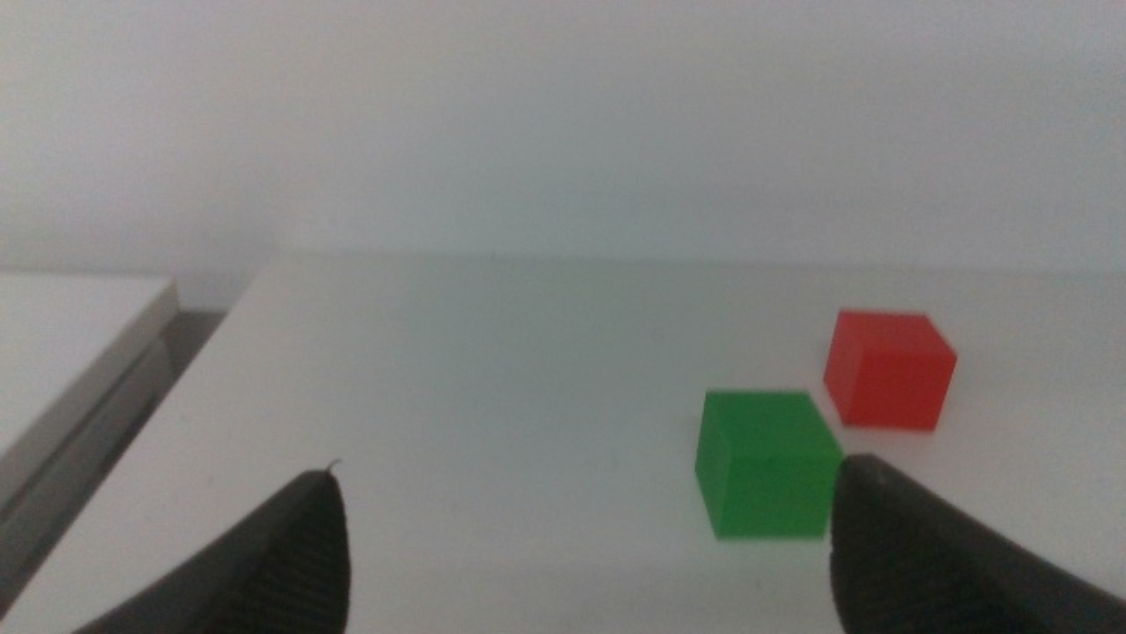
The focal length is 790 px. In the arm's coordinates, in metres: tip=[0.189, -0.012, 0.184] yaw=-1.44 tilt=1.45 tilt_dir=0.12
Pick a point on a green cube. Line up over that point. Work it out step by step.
Green cube: pixel (764, 462)
Spot straight below the gripper: below the picture
Gap right in the picture ~ 0.091 m
Gap up in the picture ~ 0.179 m
Picture right, in the arm's axes = (cos(yaw), sin(yaw)) = (cos(-1.44), sin(-1.44)) = (0.130, -0.991)
Picture up, in the arm's axes = (-sin(yaw), cos(yaw)) = (0.991, 0.130)
Move = gap right * picture right + gap up * picture up = 0.091 * (0.130, -0.991) + 0.179 * (0.991, 0.130) = (0.189, -0.067) m
Target = tip + move = (0.189, -0.012) + (0.189, -0.067) = (0.378, -0.079) m
Length of the move = sqrt(0.189**2 + (-0.067)**2) = 0.201 m
Lined up to begin with (within 0.02 m)? 0.201 >= 0.02, so no
